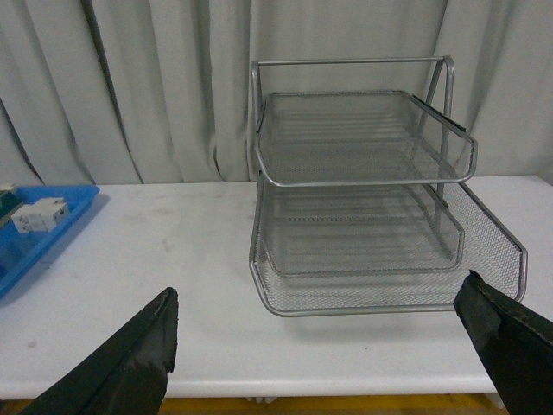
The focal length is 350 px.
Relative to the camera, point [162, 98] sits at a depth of 25.3 inches.
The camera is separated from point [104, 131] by 26.6 inches.
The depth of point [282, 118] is 26.9 inches.
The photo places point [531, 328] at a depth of 2.9 inches.
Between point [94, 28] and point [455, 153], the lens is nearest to point [455, 153].
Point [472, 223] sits 16.1 inches from the camera.
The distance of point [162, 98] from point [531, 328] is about 26.6 inches.
